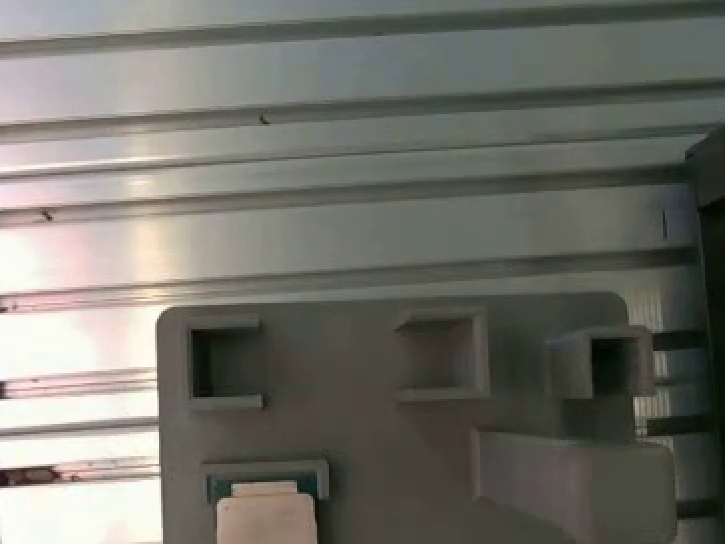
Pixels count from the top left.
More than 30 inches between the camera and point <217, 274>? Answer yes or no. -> No
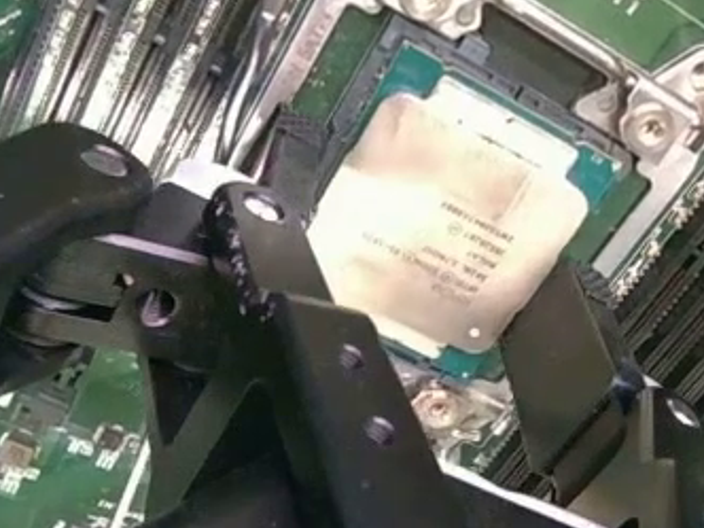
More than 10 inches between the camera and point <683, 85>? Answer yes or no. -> No
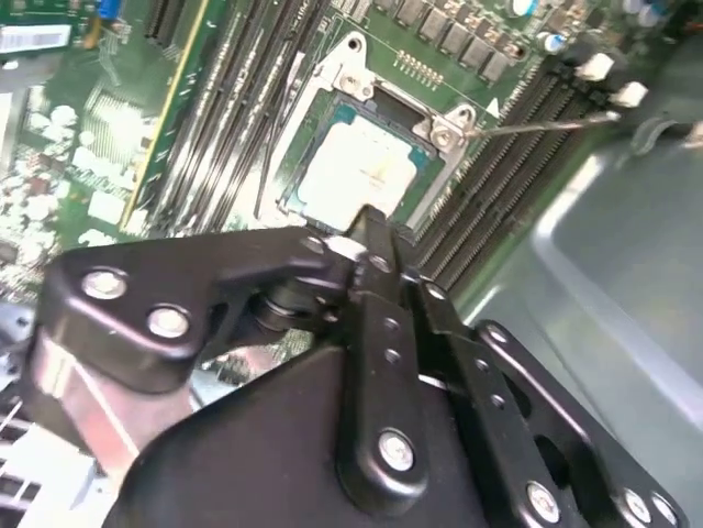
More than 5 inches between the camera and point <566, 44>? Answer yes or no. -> Yes
